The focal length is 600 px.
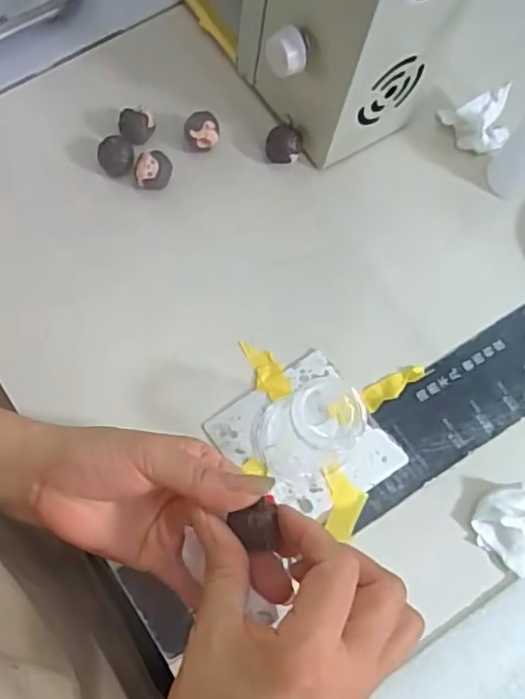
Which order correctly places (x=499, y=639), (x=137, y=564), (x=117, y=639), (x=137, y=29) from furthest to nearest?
(x=137, y=29) > (x=117, y=639) > (x=499, y=639) > (x=137, y=564)

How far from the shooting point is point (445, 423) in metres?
0.390

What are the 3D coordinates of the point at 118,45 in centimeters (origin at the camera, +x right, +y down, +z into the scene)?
(-11.5, -23.2, 47.9)

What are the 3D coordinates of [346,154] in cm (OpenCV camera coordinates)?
(5.6, -13.5, 45.3)

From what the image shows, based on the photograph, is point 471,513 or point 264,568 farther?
point 471,513

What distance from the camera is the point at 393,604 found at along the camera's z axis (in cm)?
23.8

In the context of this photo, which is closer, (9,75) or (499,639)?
(499,639)

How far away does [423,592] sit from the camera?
348 mm

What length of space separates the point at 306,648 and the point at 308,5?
0.356m

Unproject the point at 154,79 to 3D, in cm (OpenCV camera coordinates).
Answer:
(-8.6, -20.1, 46.9)

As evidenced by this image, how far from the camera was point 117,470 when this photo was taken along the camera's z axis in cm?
26.6

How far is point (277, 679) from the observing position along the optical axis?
8.31 inches

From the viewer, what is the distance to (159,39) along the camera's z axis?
1.605 feet

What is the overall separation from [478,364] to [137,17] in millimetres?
374

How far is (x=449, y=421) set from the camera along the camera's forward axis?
391mm

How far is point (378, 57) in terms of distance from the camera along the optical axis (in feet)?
1.236

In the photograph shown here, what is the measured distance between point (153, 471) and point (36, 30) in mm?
374

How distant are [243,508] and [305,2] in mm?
305

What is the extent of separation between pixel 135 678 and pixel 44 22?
48.2 centimetres

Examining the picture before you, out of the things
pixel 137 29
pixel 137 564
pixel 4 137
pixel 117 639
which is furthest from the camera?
pixel 137 29

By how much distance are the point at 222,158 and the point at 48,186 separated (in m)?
0.126

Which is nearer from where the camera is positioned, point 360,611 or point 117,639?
point 360,611

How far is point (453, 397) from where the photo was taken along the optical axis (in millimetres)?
398
